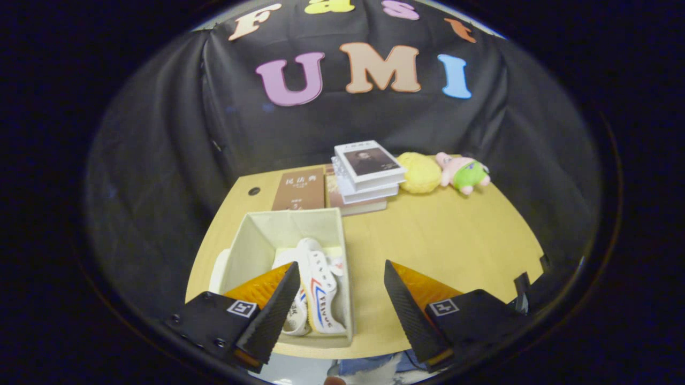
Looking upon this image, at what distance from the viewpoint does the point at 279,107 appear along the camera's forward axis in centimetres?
69.0

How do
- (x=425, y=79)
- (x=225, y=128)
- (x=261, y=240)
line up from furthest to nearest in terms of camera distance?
(x=225, y=128) > (x=425, y=79) > (x=261, y=240)

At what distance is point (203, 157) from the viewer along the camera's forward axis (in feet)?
2.080

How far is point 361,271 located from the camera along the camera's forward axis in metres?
0.382

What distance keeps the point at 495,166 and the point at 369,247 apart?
116.6 cm

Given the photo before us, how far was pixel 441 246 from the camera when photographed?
0.412m

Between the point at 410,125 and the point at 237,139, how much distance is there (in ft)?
3.062

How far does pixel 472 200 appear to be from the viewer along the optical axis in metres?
0.528

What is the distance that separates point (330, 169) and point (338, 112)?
35.1 cm

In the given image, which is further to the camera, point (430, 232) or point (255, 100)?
point (255, 100)

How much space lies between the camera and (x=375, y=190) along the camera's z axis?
0.511 meters

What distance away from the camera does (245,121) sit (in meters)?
0.705

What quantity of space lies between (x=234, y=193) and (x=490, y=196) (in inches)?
43.21

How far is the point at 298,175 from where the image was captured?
2.207 ft

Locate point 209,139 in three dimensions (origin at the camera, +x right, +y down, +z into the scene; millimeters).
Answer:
(-726, -363, 663)

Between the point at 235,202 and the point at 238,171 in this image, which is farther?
the point at 238,171

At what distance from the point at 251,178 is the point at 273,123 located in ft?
1.091

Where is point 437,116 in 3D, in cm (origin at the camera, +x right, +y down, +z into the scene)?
(48.5, -51.0, 74.5)

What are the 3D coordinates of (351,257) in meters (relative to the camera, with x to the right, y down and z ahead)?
(0.012, 0.166, 0.416)

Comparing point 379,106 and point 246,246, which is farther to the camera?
point 379,106

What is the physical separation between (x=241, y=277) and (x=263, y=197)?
44.9 centimetres

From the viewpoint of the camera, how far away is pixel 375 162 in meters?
0.567

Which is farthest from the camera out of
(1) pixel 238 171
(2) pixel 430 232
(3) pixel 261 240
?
(1) pixel 238 171
